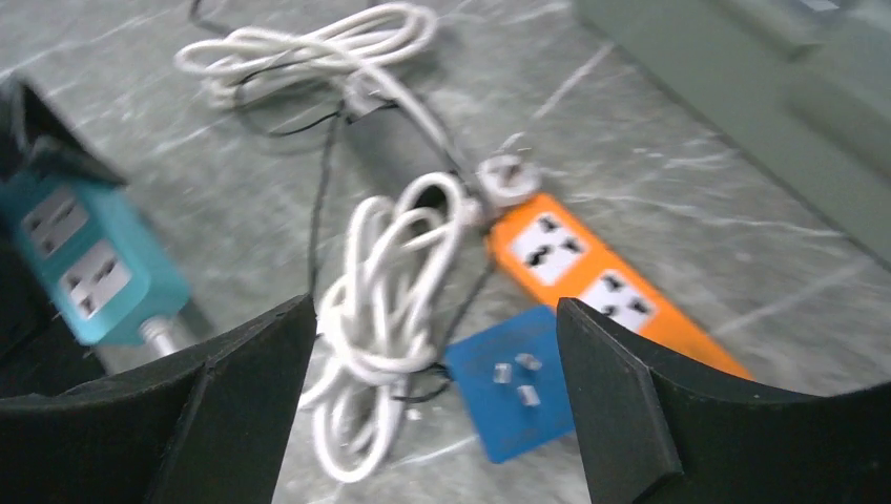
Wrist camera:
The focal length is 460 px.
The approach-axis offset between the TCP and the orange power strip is 8.6 centimetres.
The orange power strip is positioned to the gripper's right.
